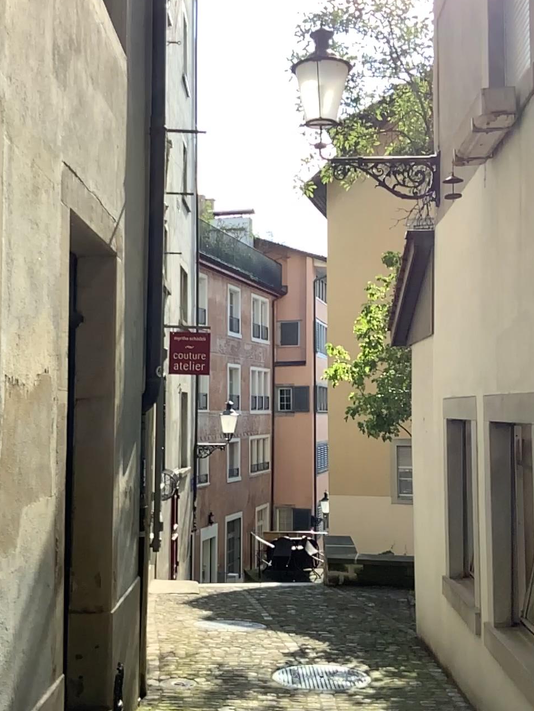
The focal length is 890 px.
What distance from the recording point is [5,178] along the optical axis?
2.80 metres

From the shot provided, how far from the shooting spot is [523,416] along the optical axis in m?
4.19

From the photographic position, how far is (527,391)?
4091 mm

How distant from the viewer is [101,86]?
4.40 m

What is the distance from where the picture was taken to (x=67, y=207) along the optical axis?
3778 mm

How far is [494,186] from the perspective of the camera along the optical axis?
4970 mm

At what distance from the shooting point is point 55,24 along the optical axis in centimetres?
354

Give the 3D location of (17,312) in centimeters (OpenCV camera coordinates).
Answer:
(-81, -14, 290)

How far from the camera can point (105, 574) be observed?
184 inches

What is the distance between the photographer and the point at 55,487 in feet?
11.0
